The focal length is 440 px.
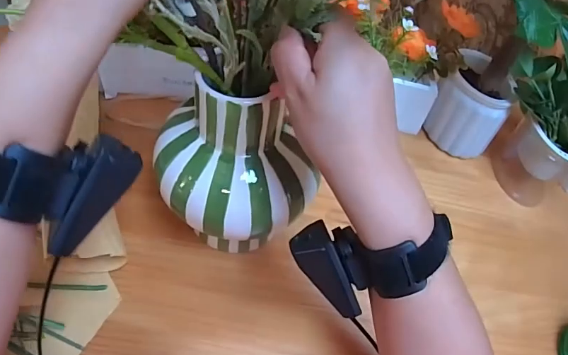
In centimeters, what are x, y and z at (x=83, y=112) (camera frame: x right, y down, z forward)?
(-23.8, -8.6, 48.6)

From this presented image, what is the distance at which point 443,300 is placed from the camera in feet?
0.844

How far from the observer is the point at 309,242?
0.916 ft

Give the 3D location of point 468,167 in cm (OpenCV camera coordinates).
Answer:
(26.1, -2.2, 57.8)

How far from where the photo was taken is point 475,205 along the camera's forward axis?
1.766ft

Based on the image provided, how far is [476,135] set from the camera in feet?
1.766

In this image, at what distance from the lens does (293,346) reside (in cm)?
39.9

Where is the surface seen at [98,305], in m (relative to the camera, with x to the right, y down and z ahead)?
(-0.183, 0.125, 0.391)

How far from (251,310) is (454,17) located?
39.4 cm

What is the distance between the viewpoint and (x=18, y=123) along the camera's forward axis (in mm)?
157

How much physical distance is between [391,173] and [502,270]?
1.088ft

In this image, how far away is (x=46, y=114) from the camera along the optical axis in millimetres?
164

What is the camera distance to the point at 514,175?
580 mm

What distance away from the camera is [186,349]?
1.231 ft

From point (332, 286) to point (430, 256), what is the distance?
0.235ft
